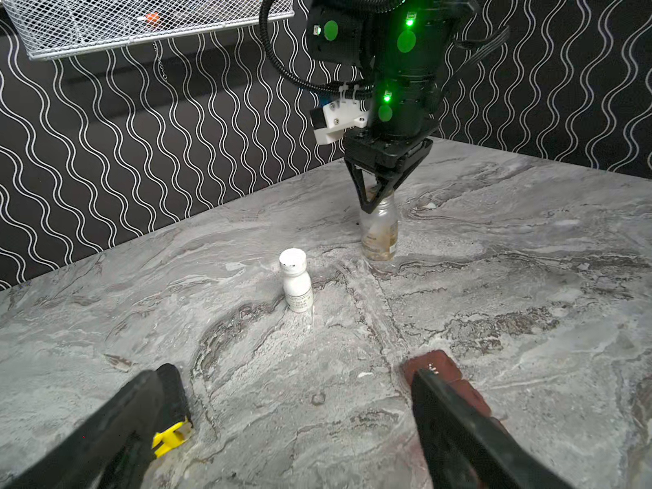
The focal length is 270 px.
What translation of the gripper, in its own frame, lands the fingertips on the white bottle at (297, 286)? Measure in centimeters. 1.6 centimeters to the right, 11.1 centimeters down, 19.8 centimeters forward
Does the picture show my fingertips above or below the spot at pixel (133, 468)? Above
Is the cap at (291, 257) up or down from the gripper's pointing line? Down
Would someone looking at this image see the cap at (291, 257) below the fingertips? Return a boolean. False
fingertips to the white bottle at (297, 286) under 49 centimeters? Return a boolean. True
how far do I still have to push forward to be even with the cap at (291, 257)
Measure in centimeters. 20.7 centimeters
